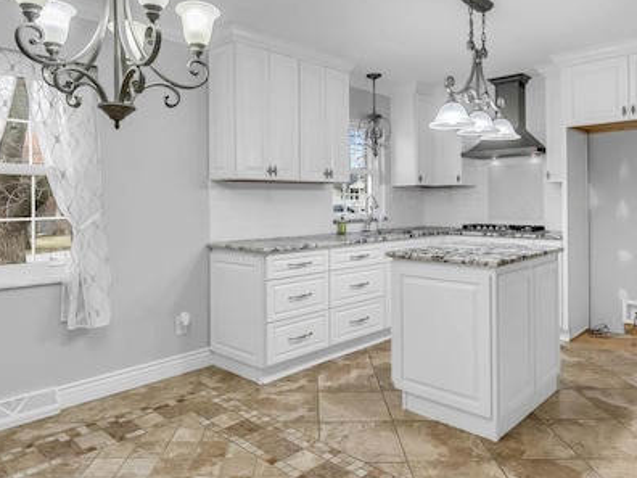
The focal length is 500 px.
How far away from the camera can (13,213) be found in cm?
288

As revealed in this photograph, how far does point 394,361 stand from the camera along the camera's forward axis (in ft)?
9.54

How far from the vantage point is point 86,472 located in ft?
7.47

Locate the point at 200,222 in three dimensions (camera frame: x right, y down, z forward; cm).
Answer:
(-87, -12, 367)

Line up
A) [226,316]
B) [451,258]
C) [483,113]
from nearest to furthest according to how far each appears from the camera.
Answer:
1. [451,258]
2. [483,113]
3. [226,316]

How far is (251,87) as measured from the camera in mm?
3603

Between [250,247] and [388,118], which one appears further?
[388,118]

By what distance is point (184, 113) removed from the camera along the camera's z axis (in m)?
3.49

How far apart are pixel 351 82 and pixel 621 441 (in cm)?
366

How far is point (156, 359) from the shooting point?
11.3ft

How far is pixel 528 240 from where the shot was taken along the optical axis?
447 cm

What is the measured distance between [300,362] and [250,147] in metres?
1.60

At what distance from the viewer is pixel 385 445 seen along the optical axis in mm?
2501

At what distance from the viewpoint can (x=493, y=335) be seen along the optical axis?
2442 mm

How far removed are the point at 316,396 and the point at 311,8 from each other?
2453 mm

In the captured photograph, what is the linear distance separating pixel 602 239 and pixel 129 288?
4091mm

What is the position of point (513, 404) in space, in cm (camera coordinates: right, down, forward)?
(101, 85, 262)

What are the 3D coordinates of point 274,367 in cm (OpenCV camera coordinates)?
(-30, 87, 342)

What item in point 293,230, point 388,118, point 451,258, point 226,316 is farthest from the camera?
point 388,118

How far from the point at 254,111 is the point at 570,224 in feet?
9.24

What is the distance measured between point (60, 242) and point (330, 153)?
2171 millimetres

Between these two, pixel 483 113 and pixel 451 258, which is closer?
pixel 451 258

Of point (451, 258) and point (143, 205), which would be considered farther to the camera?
point (143, 205)
